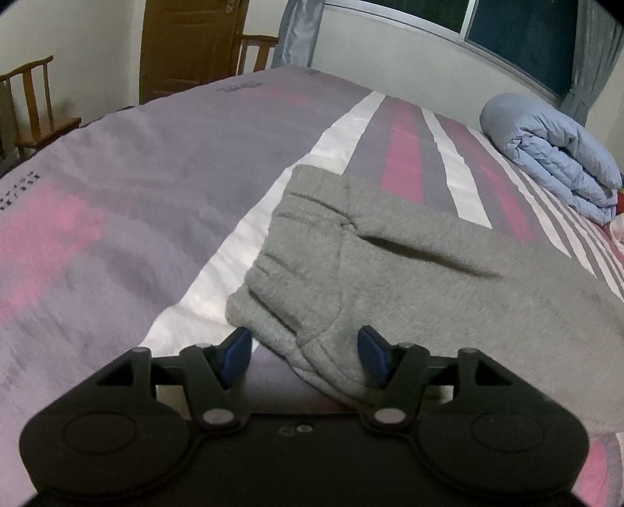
Find the distance between the bed cover seen at (137, 195) and the camera. Measure in cm. Digits only.
21.5
Which sits in front relative to the camera, the spot at pixel (458, 214) or the door seen at (187, 43)?
spot at pixel (458, 214)
Which is nearest the camera out of the spot at pixel (90, 295) and the spot at pixel (67, 379)?
spot at pixel (67, 379)
What's the z-distance of the spot at pixel (211, 250) from the camera? Measure in cm. Digits only.
18.9
Tell which is farther away: the spot at pixel (272, 358) or the spot at pixel (372, 339).
spot at pixel (272, 358)
How far away from the viewer does the spot at pixel (223, 366) sit? Measure in cm. Digits only.
10.7
